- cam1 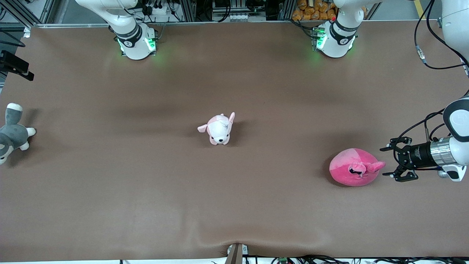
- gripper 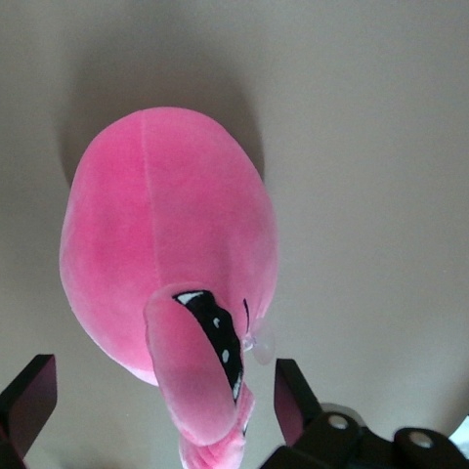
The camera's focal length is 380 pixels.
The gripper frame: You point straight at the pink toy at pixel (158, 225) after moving 0.1 in left and 2.7 in up.
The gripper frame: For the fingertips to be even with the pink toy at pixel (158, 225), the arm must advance 0.6 in.
